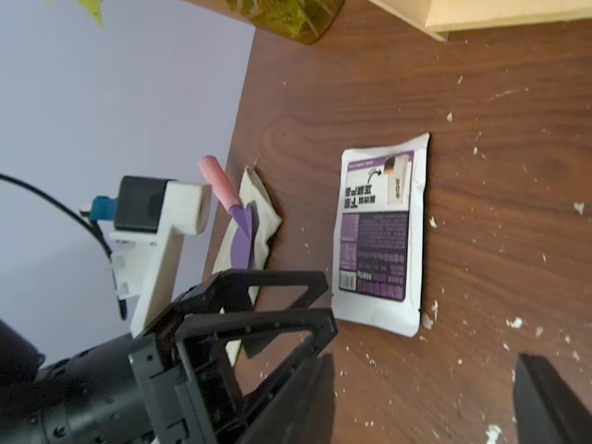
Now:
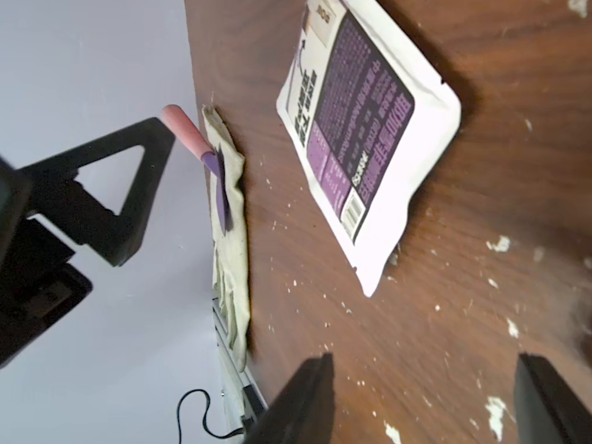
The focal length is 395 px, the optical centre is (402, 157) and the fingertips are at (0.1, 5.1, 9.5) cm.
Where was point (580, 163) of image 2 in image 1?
[569, 284]
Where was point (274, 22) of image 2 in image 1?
[353, 134]
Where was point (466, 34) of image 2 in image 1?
[514, 198]
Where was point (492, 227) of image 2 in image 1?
[511, 311]
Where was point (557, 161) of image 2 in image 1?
[556, 281]
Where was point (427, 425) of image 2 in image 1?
out of view
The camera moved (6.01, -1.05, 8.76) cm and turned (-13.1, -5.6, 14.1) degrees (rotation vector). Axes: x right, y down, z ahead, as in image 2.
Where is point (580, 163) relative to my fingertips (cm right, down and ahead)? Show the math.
Match in image 1: (569, 284)
Lens distortion: small
Without the rotation = (569, 284) rotated by (13.1, 5.6, -14.1) degrees = (625, 145)
Disparity in x = 625 - 580 = 45 px
Pixels from centre = 625 - 402 = 223 px
Depth = (focal length * move right - pixels from centre * move ahead) / disparity = (395 * 6.01 - 223 * 8.76) / 45 = (2373.95 - 1953.48) / 45 = 420.47 / 45 = 9.3 cm
Right of the camera = (x - centre x) * depth / focal length = (580 - 402) * 9.3 / 395 = 4.2 cm
Down from the camera = (y - centre y) * depth / focal length = (163 - 157) * 9.3 / 395 = 0.1 cm
From the fingertips = (right, down, depth) - fingertips = (4.2, 0.1, 9.3) - (0.1, 5.1, 9.5) = (4.1, -5.0, -0.2) cm
Between the fingers? no
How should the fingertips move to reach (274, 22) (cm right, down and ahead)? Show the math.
Match in image 1: (353, 134)
Lens distortion: small
Without the rotation = (353, 134) rotated by (13.1, 5.6, -14.1) degrees = (375, 50)
Disparity in x = 375 - 274 = 101 px
Pixels from centre = 375 - 402 = -27 px
Depth = (focal length * move right - pixels from centre * move ahead) / disparity = (395 * 6.01 - (-27) * 8.76) / 101 = (2373.95 - (-236.52)) / 101 = 2610.47 / 101 = 25.8 cm
Right of the camera: about -8.4 cm
Down from the camera: about -8.3 cm
From the fingertips = (right, down, depth) - fingertips = (-8.4, -8.3, 25.8) - (0.1, 5.1, 9.5) = (-8.5, -13.4, 16.3) cm
Between the fingers? no
